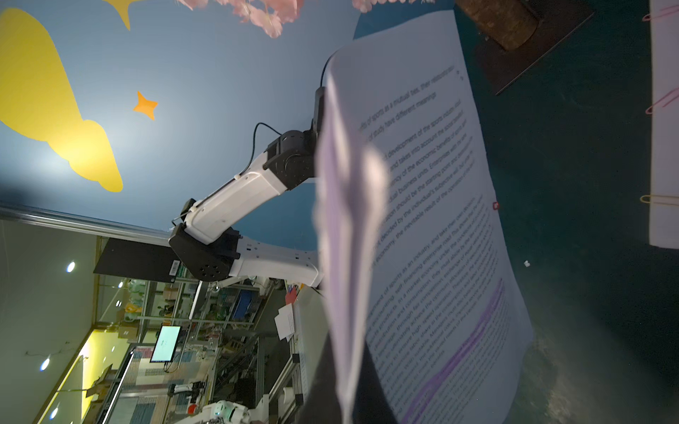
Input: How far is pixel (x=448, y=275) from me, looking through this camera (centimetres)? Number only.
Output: 13.4
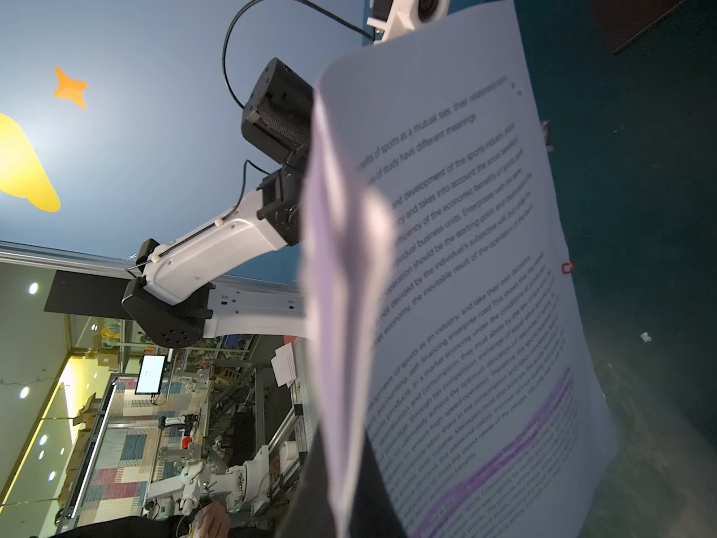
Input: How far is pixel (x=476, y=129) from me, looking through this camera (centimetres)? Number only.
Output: 11.7
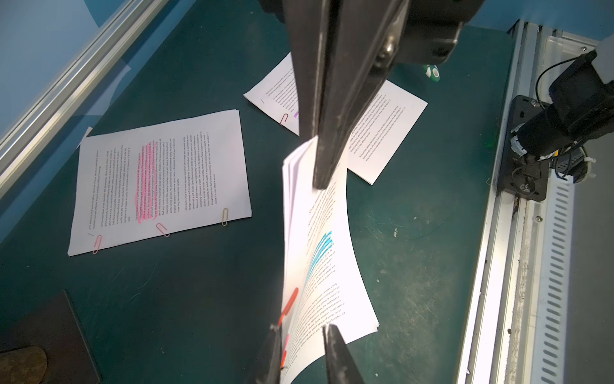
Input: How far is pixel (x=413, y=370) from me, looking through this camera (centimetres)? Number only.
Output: 29.5
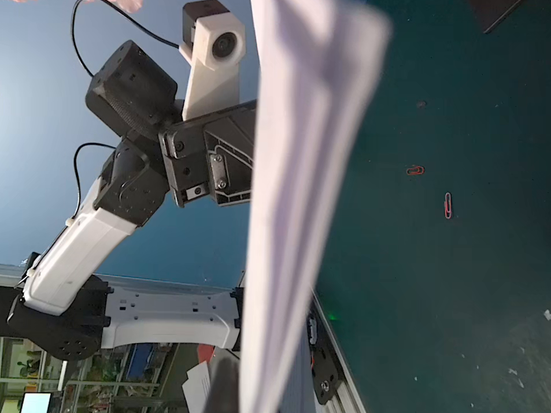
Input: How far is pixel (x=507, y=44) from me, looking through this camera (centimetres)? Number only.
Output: 43.8
